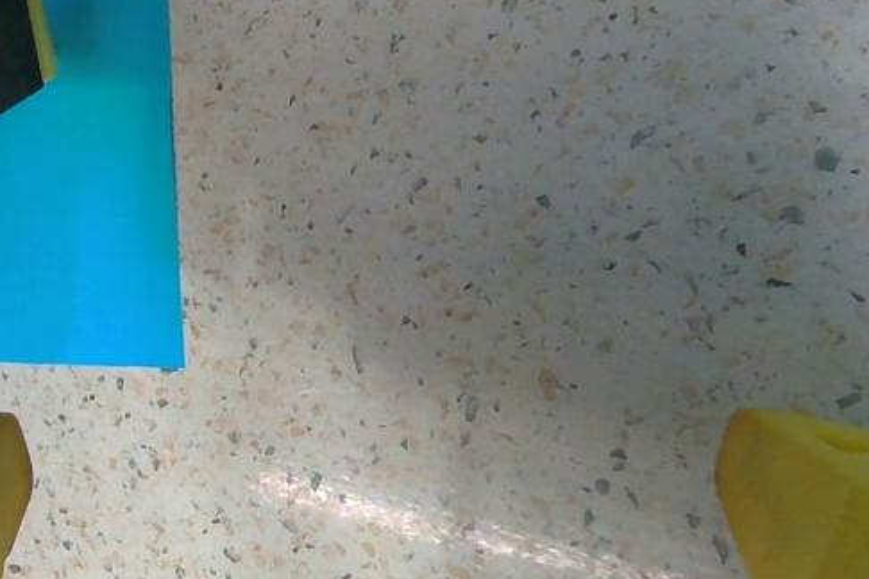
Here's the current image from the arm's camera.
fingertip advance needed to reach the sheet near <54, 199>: 10.9 cm
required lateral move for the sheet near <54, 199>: left
